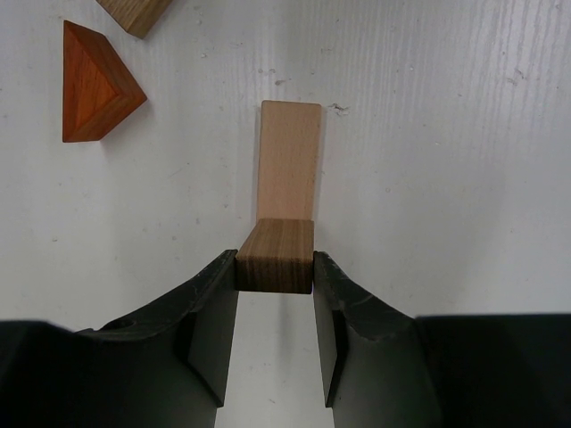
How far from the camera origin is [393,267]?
0.200 meters

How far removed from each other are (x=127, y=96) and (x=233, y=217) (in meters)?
0.085

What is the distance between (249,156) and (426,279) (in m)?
0.123

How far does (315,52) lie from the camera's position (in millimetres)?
177

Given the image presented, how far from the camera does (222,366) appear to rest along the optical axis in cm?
11.1

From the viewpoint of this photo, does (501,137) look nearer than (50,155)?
Yes

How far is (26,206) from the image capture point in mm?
225

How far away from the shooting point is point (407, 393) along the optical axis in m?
0.041

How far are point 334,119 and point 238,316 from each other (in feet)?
0.438

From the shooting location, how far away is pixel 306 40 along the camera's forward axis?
0.579 ft

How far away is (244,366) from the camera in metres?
0.233

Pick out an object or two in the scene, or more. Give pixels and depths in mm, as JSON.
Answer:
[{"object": "dark brown wooden block", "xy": [275, 245], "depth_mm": 146}]

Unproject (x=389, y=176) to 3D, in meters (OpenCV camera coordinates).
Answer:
(0.055, -0.023, 0.188)

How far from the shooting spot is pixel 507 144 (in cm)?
17.5

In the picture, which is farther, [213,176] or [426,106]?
[213,176]

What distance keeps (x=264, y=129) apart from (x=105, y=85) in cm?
8.0

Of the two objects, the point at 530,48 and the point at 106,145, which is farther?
the point at 106,145

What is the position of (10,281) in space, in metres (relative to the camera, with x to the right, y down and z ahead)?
(-0.196, 0.044, 0.243)
